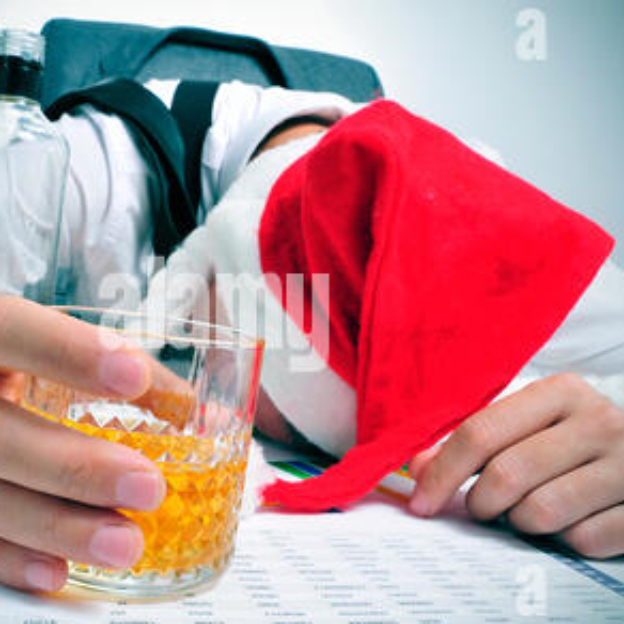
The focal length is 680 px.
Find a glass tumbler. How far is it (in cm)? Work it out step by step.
Position in the image: (172, 439)
Edges: (165, 317), (174, 595)
Size in pixels = √((174 - 165)² + (595 - 317)²) = 278 px
Physical size ≈ 9.5 cm
Distance = focal length · physical size / size in pixels = 680 · 9.5 / 278 = 23.2 cm
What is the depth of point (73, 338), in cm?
20.0
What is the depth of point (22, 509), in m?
0.226
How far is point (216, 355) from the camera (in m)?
0.223
